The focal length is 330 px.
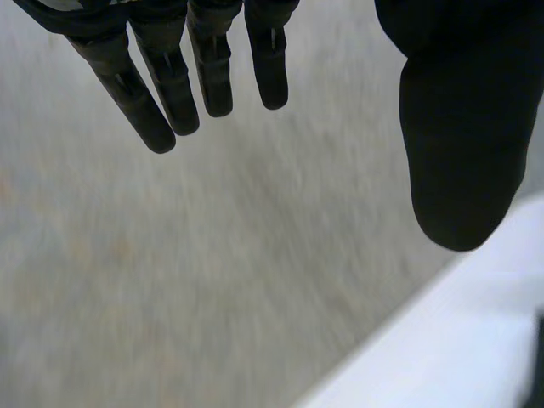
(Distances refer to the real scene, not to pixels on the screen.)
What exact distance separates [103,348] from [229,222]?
28.2 cm

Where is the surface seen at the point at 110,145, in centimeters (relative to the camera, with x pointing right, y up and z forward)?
(-27.3, 10.3, 55.8)

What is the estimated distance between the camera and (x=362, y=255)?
2.274ft

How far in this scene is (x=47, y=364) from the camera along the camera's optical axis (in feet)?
1.599

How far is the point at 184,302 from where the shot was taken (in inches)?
22.19

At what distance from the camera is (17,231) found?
0.497 meters

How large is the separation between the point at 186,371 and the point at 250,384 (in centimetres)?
11.5

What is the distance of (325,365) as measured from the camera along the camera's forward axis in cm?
63.3

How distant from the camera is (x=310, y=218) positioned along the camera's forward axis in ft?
2.184

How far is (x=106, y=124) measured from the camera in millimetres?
560

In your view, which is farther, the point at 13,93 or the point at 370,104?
the point at 370,104

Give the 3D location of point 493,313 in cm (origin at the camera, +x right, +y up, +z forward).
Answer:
(36.3, -17.5, 54.4)

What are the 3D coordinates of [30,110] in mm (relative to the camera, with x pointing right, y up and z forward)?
(-385, 152, 524)

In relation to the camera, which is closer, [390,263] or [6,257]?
[6,257]

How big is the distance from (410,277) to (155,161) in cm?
57.5

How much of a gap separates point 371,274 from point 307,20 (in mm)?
567

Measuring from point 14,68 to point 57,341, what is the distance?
431 millimetres

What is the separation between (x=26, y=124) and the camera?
0.520 metres

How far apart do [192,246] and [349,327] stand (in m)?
0.348

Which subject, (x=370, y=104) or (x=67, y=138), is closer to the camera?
(x=67, y=138)

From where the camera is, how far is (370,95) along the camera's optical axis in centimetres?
75.9
